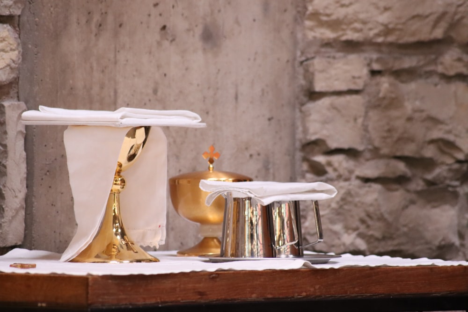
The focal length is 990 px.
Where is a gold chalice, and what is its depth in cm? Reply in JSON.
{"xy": [112, 220], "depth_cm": 146.3}
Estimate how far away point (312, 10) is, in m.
1.855
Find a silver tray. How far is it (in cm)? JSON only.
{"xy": [305, 257], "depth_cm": 142.4}
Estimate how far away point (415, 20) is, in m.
1.866
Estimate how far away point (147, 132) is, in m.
1.496
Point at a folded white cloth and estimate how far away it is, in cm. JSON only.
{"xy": [111, 117], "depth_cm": 142.0}
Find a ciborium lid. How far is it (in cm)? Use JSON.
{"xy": [208, 173], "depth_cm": 162.1}
